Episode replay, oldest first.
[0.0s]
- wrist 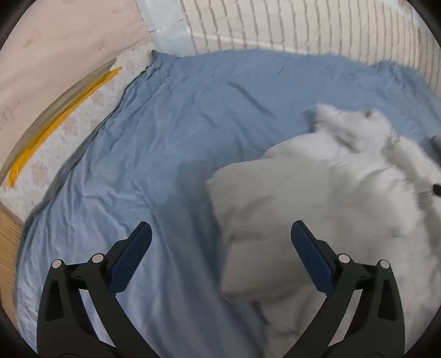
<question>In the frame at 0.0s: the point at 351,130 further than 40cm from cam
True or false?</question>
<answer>False.</answer>
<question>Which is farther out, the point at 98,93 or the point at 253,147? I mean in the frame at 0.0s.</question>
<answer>point at 98,93</answer>
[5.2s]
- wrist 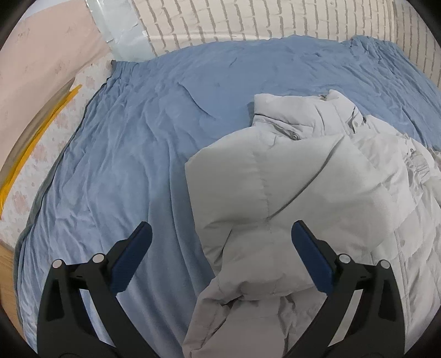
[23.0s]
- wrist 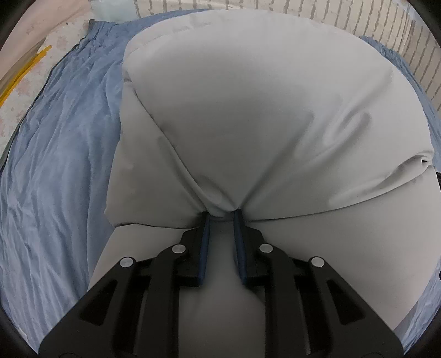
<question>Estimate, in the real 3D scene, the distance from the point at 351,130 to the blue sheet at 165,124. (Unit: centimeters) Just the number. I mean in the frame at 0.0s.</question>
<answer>48.1</answer>
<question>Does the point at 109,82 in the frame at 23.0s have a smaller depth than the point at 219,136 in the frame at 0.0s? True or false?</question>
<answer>True.</answer>
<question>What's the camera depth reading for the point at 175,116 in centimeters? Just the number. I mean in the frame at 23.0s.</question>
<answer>8.7</answer>
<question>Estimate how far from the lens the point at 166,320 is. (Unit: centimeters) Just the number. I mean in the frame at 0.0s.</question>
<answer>17.2</answer>
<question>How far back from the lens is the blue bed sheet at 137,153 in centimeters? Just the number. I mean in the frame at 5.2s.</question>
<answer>37.2</answer>
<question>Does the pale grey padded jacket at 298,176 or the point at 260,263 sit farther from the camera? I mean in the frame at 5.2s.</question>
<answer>pale grey padded jacket at 298,176</answer>
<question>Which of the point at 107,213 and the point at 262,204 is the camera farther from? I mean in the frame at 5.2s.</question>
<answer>point at 107,213</answer>
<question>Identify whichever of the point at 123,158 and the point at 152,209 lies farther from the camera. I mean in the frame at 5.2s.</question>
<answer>point at 123,158</answer>
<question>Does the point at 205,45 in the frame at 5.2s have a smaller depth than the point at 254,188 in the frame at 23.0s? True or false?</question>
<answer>False.</answer>
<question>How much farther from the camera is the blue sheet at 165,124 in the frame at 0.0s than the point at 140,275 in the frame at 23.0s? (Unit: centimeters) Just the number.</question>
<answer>41.4</answer>
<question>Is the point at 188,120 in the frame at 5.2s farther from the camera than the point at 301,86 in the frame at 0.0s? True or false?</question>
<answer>False.</answer>
